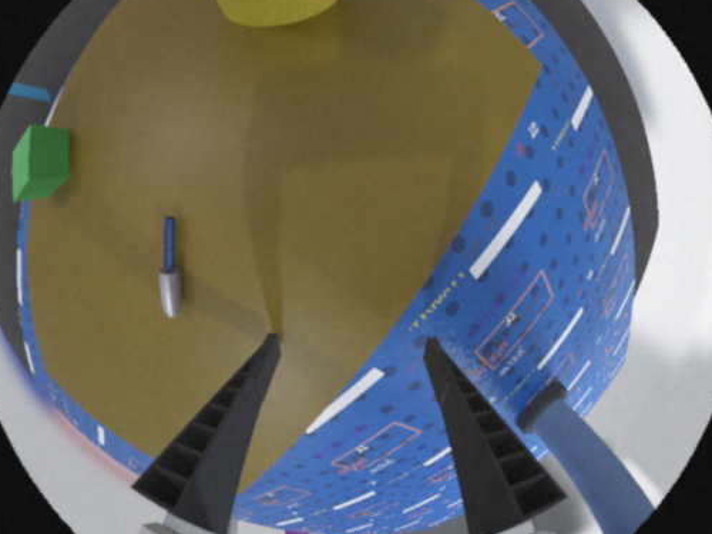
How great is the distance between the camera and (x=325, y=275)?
128 mm

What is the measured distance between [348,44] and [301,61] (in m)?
0.028

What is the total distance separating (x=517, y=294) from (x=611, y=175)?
0.212m

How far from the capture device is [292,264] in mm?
124

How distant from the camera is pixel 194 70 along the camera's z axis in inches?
3.18

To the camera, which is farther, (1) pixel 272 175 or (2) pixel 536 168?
(2) pixel 536 168

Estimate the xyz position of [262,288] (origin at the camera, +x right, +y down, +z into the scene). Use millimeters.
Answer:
(-51, 12, 125)

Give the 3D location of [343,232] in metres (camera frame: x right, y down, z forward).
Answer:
(-0.006, -0.018, 0.123)

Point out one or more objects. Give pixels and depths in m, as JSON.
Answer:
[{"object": "plug", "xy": [170, 272], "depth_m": 0.104}]

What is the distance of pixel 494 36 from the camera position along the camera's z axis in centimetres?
9.6

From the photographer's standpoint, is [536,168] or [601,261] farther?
[601,261]

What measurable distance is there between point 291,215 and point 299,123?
0.048m

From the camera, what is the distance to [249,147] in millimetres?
103

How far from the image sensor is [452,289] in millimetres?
146

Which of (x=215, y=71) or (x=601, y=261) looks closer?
(x=215, y=71)

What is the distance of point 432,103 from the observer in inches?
4.30

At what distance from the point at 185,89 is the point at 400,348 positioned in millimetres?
209

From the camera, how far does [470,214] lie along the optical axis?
13.3 centimetres
